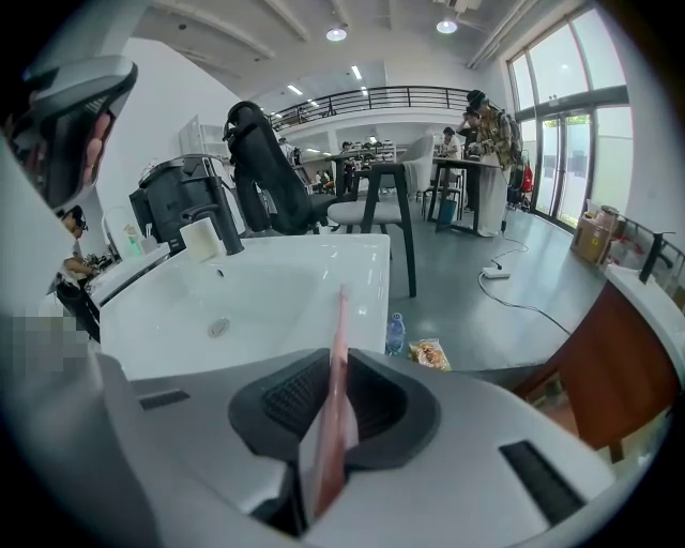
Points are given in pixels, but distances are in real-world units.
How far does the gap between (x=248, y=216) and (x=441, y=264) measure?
7.567 ft

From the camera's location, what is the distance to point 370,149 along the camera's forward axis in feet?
13.601

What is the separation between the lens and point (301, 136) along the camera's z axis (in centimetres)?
432.7

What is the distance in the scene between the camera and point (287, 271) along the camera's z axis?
263 millimetres

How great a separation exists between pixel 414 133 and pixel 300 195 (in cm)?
521.1

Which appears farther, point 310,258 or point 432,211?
point 432,211

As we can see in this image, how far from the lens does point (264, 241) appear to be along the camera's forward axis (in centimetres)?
37.2

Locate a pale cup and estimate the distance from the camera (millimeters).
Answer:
[202,237], 318 millimeters

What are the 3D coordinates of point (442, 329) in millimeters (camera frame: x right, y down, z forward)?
(443, 255, 615)

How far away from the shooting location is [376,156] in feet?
13.729

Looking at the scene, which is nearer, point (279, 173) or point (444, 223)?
point (279, 173)

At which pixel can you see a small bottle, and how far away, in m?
[395, 331], 0.503 m

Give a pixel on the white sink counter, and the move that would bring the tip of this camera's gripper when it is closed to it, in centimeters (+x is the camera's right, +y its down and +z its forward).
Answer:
(353, 262), offset (2.6, -6.5, 13.8)

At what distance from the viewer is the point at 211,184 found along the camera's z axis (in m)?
0.259

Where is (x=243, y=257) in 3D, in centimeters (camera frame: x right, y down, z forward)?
(-21.6, -3.0, 32.4)

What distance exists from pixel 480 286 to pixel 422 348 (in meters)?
0.630

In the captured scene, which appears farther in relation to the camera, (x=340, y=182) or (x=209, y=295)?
(x=340, y=182)

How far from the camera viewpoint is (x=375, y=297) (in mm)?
177

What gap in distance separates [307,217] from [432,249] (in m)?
1.038

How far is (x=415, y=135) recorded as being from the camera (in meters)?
3.694
